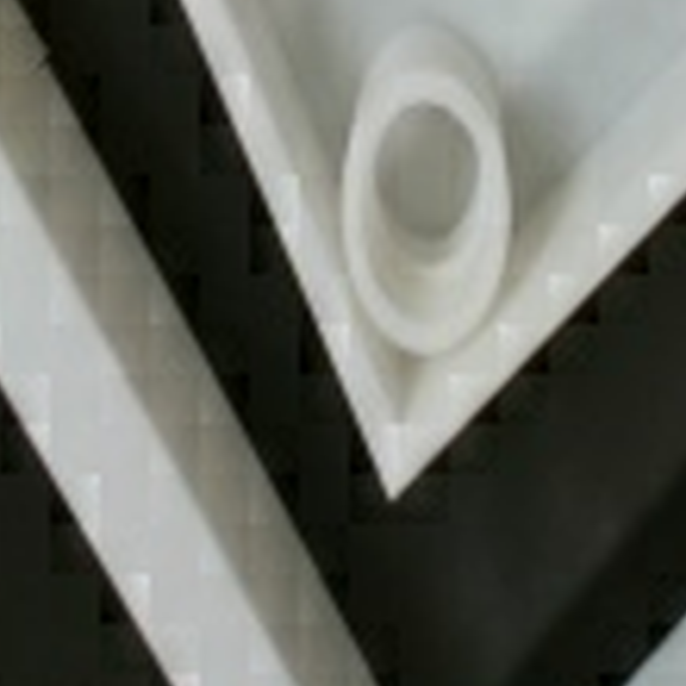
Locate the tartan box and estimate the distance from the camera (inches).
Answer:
I can't tell, because I don't see any tartan box.
